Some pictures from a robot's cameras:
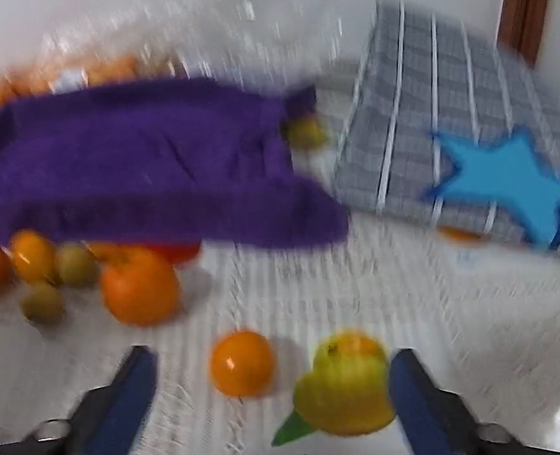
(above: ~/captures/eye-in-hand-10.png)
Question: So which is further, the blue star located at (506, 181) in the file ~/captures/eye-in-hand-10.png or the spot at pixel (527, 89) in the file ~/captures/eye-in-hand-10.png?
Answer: spot at pixel (527, 89) in the file ~/captures/eye-in-hand-10.png

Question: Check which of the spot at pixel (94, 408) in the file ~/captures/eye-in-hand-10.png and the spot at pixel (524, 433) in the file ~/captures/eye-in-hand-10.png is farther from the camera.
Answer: spot at pixel (524, 433) in the file ~/captures/eye-in-hand-10.png

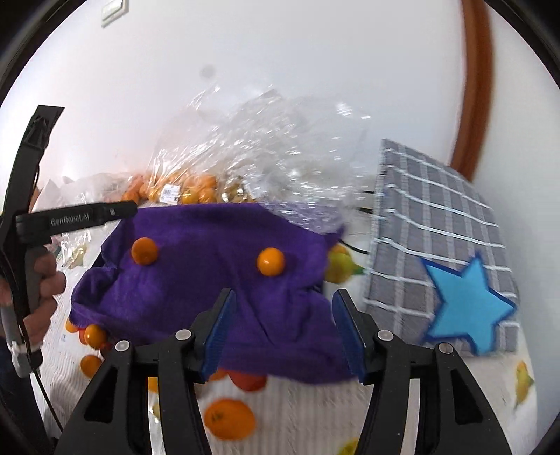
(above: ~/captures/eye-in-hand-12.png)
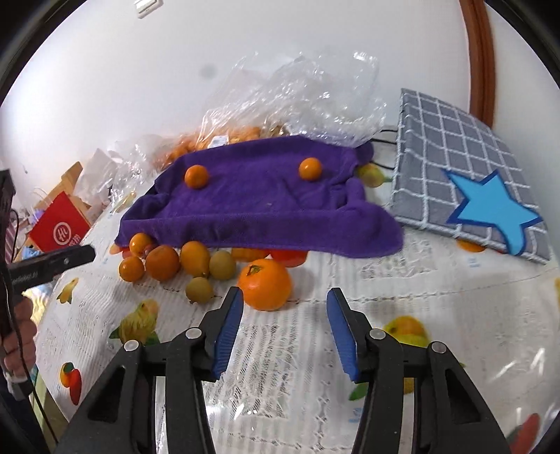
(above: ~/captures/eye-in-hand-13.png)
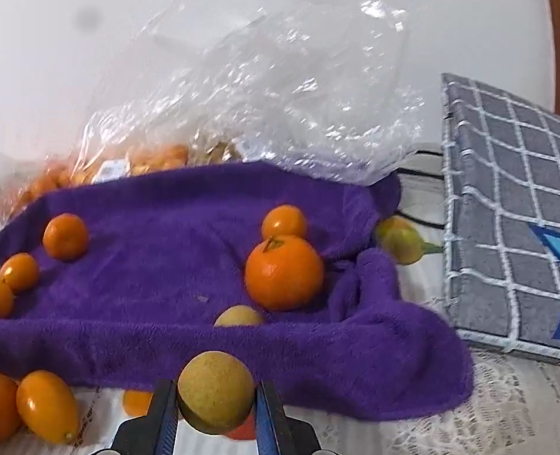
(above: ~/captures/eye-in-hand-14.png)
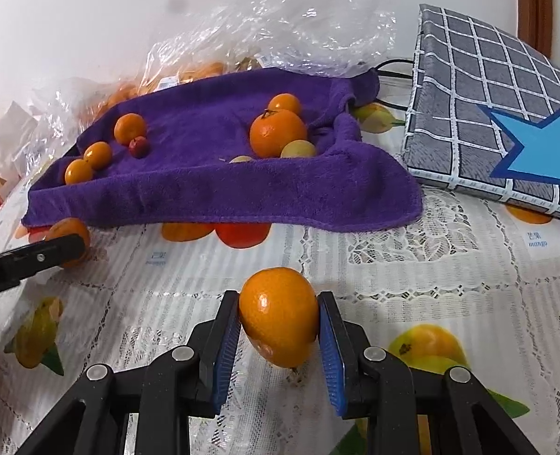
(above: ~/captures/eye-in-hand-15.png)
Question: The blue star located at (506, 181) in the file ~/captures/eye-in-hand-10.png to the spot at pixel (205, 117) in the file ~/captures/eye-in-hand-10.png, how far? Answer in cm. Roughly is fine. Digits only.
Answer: 28

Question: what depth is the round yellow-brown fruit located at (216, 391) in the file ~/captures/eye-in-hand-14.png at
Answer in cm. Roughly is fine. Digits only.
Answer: 10

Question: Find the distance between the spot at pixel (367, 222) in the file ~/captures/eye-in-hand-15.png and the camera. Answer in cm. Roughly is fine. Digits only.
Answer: 16

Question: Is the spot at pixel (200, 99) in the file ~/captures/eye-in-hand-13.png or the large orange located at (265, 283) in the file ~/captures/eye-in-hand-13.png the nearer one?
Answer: large orange located at (265, 283) in the file ~/captures/eye-in-hand-13.png

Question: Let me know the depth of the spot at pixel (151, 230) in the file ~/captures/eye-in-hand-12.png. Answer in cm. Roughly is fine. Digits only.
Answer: 32

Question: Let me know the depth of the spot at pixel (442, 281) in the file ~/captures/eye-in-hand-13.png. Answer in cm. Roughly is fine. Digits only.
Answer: 15

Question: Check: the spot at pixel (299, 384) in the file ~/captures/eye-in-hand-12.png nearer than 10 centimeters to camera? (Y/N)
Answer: N

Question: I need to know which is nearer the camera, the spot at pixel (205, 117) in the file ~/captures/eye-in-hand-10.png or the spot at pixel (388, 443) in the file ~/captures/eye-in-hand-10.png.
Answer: spot at pixel (388, 443) in the file ~/captures/eye-in-hand-10.png

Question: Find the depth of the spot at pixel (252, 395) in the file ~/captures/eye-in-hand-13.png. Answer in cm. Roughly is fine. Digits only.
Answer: 12

